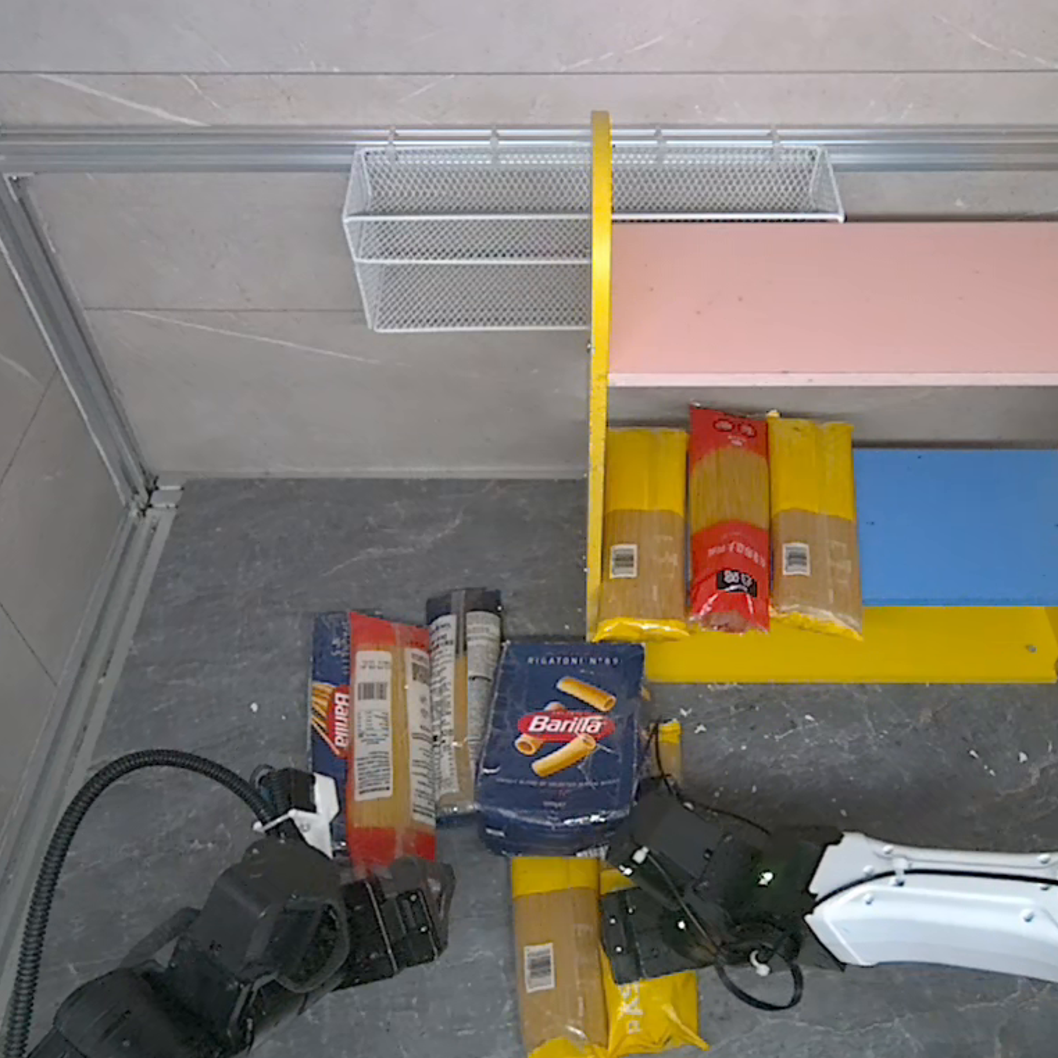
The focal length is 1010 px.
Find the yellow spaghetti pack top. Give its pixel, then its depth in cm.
(644, 476), 99.7 cm
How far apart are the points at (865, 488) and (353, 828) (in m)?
0.59
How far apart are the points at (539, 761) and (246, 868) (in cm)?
37.7
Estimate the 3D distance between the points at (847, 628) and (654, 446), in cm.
27.1
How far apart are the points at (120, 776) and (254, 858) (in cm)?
9.3
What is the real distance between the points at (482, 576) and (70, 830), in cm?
63.3
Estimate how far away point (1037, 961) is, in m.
0.51
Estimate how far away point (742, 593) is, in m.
0.89
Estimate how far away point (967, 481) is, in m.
1.02
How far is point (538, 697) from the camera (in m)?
0.94
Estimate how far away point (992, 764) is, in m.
0.99
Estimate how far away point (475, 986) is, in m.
0.85
